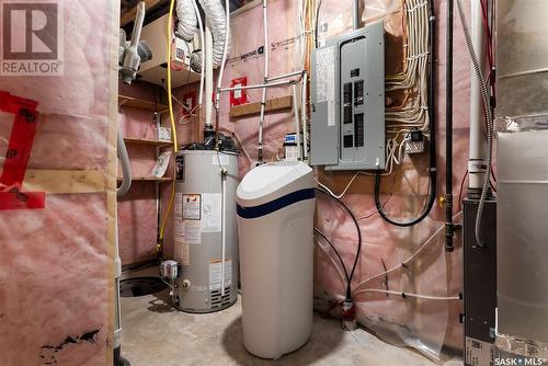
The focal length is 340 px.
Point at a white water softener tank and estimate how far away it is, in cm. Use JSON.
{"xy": [276, 256], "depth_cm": 176.9}
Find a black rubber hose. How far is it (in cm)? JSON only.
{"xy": [358, 240], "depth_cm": 217.0}
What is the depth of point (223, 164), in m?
2.370
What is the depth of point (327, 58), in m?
2.191
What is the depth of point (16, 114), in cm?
114.4
